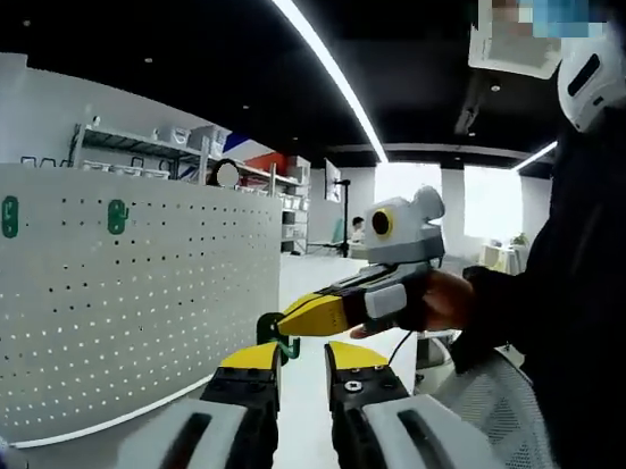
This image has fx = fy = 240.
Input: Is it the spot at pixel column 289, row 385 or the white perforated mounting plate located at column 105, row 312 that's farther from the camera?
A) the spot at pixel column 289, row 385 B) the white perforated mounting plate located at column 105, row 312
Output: A)
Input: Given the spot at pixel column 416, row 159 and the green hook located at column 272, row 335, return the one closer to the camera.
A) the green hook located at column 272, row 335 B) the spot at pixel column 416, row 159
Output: A)
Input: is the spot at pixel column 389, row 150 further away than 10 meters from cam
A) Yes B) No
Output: B)
